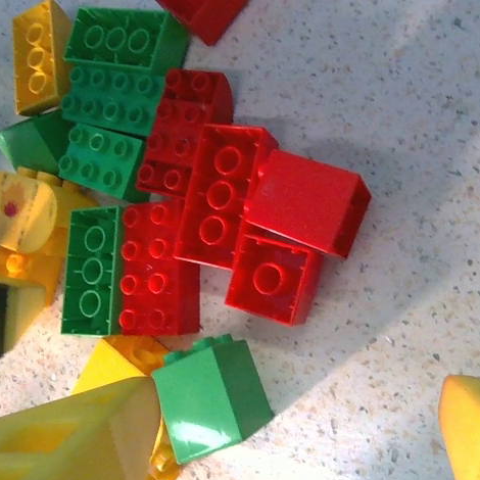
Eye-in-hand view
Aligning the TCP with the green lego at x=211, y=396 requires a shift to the left.
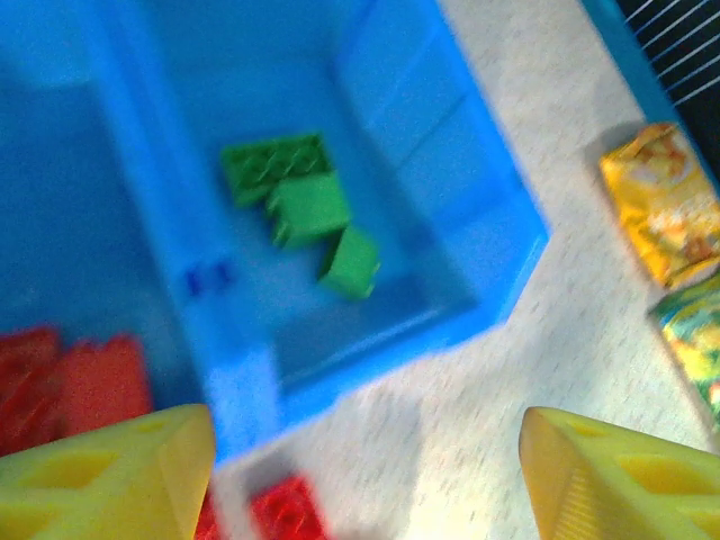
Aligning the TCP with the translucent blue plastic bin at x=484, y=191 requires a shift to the right.
